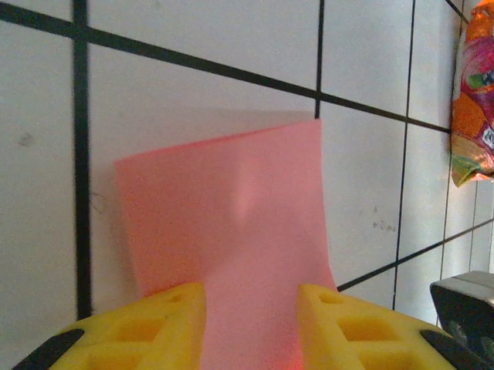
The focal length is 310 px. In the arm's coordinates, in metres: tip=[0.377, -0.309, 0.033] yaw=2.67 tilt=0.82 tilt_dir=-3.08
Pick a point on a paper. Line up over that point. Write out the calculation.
Paper: at (224, 212)
Spot straight below the gripper: (210, 279)
Gap right in the picture ≈ 0.006 m
Gap up in the picture ≈ 0.023 m
Picture right, in the arm's axes = (cos(yaw), sin(yaw)) = (cos(2.67), sin(2.67)) = (-0.891, 0.454)
Picture up, in the arm's axes = (-sin(yaw), cos(yaw)) = (-0.454, -0.891)
Move = gap right × picture right + gap up × picture up = 0.006 × (-0.891, 0.454) + 0.023 × (-0.454, -0.891) = (-0.016, -0.018) m
Goal = tip + move = (0.377, -0.309) + (-0.016, -0.018) = (0.361, -0.327) m
Distance to move = √((-0.016)² + (-0.018)²) = 0.024 m
Lined up already (within 0.02 m)? 0.024 ≥ 0.02, so no
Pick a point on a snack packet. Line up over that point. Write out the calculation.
Snack packet: at (472, 126)
Spot straight below the gripper: (210, 279)
Gap right in the picture ≈ 0.246 m
Gap up in the picture ≈ 0.070 m
Picture right, in the arm's axes = (cos(yaw), sin(yaw)) = (cos(2.67), sin(2.67)) = (-0.891, 0.454)
Picture up, in the arm's axes = (-sin(yaw), cos(yaw)) = (-0.454, -0.891)
Move = gap right × picture right + gap up × picture up = 0.246 × (-0.891, 0.454) + 0.070 × (-0.454, -0.891) = (-0.251, 0.049) m
Goal = tip + move = (0.377, -0.309) + (-0.251, 0.049) = (0.126, -0.260) m
Distance to move = √((-0.251)² + 0.049²) = 0.256 m
Lined up already (within 0.02 m)? 0.256 ≥ 0.02, so no
